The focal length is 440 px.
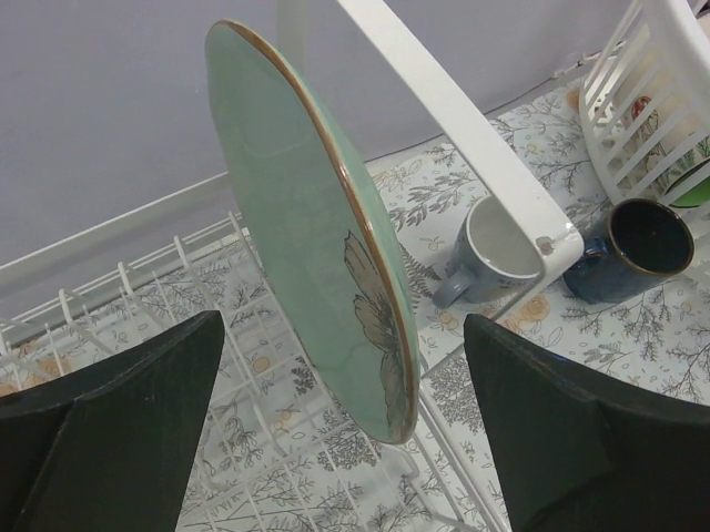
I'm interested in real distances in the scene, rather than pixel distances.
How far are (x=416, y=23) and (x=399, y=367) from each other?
11.36 inches

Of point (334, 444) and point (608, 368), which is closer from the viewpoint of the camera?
point (334, 444)

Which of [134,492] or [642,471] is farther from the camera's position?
[134,492]

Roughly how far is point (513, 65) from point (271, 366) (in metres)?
0.379

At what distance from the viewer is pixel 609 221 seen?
314 millimetres

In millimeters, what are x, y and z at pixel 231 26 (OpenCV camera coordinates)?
(-39, -83, 146)

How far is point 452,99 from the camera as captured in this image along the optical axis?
0.124 meters

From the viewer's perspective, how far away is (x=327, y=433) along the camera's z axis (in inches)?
12.58

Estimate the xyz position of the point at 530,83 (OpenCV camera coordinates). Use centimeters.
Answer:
(20.7, -20.9, 48.3)

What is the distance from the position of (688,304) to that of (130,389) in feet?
1.487

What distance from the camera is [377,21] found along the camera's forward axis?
5.34 inches

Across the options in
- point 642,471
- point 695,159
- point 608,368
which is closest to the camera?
point 642,471

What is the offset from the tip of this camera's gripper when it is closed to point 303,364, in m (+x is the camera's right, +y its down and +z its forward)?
(-0.032, 0.056, 0.193)

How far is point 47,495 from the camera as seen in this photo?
6.5 centimetres

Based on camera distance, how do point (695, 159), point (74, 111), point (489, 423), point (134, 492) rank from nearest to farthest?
point (134, 492)
point (489, 423)
point (74, 111)
point (695, 159)

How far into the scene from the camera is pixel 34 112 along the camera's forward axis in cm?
23.4

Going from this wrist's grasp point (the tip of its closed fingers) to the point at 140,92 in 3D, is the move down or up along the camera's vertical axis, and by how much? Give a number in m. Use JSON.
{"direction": "up", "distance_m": 0.124}

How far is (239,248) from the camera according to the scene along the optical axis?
380 mm

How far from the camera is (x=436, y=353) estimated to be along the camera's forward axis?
35.2cm

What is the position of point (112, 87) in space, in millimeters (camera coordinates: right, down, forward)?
(-133, -104, 245)

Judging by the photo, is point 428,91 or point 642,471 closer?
point 642,471

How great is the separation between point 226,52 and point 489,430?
0.515 feet

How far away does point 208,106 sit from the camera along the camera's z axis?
11.46 inches

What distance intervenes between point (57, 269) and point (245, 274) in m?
0.144

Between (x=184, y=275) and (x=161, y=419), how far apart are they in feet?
0.925

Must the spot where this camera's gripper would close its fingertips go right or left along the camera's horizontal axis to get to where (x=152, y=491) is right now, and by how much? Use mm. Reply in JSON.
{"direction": "left", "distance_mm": 43}

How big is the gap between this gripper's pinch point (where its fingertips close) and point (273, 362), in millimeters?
208
